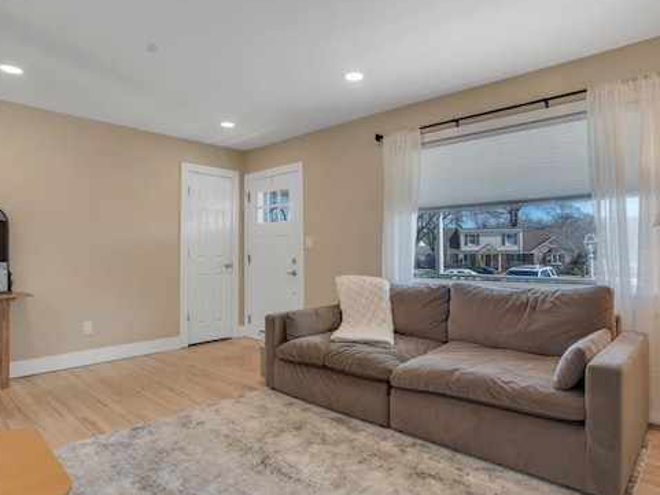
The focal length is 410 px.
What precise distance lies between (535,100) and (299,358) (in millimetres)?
2568

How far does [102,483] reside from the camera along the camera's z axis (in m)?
1.94

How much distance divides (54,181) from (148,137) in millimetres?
1072

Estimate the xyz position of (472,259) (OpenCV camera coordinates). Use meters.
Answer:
(1.21, 0.11, 3.46)

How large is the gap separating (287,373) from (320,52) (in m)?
2.32

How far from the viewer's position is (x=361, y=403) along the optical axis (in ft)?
8.70

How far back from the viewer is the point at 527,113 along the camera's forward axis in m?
3.05

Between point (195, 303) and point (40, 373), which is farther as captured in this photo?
point (195, 303)

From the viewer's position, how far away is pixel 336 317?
138 inches

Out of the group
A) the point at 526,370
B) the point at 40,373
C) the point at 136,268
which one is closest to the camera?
the point at 526,370

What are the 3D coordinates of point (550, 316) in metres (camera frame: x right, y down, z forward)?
(1.42, 0.44, 2.62)

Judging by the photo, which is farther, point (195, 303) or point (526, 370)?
point (195, 303)

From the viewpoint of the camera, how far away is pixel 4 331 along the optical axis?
3351 millimetres

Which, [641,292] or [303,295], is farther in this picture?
[303,295]

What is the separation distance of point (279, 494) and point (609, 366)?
157 cm

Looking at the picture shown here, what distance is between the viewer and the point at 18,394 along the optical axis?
3.22m

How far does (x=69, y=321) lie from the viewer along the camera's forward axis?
3.95 m

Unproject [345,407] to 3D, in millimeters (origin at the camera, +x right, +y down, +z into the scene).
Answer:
(102, 1083, 2746)

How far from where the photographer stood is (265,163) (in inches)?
201

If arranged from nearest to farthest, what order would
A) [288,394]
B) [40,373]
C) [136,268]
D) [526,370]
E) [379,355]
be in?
[526,370], [379,355], [288,394], [40,373], [136,268]

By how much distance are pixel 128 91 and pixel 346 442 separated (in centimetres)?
320

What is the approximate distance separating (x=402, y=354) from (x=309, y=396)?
0.77 m

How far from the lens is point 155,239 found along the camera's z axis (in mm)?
4571
